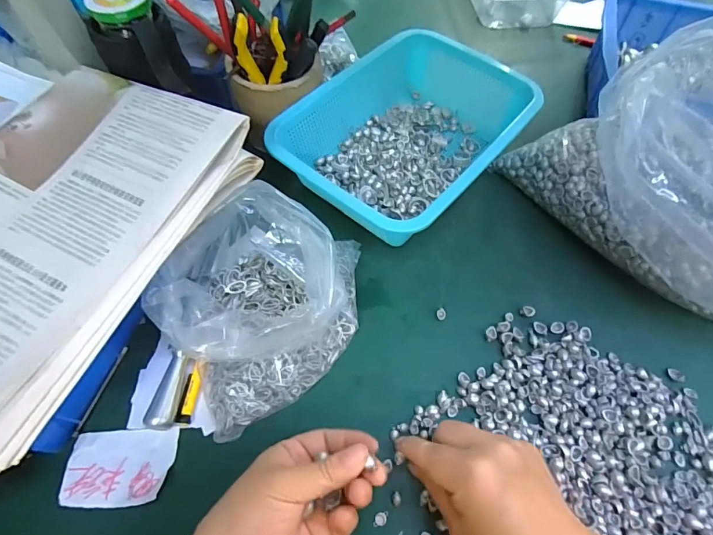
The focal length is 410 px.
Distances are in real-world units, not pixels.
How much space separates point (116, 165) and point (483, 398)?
34.6 cm

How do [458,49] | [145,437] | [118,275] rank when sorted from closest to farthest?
[118,275] → [145,437] → [458,49]

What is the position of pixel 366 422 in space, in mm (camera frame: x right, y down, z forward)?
(10, 127, 338)

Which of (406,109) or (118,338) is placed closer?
(118,338)

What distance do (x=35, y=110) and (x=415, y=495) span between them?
438mm

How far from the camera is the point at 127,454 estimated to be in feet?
1.09

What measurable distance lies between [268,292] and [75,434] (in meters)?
0.18

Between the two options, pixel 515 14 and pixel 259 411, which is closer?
pixel 259 411

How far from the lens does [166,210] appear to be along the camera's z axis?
0.31 metres

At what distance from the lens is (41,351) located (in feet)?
0.88

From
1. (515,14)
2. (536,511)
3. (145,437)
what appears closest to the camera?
(536,511)

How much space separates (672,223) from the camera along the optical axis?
34.0cm

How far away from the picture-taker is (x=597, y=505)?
0.974ft

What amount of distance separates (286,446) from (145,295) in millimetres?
155

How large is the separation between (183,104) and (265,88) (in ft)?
0.34

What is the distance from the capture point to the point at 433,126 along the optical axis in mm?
500

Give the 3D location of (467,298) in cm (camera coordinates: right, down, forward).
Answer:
(10.9, 3.0, 39.3)

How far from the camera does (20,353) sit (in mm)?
267

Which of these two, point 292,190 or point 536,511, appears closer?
point 536,511

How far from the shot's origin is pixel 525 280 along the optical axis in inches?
16.08

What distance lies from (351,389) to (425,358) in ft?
0.23

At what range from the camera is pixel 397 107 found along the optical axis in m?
0.52

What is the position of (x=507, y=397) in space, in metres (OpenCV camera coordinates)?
(0.129, 0.110, 0.341)
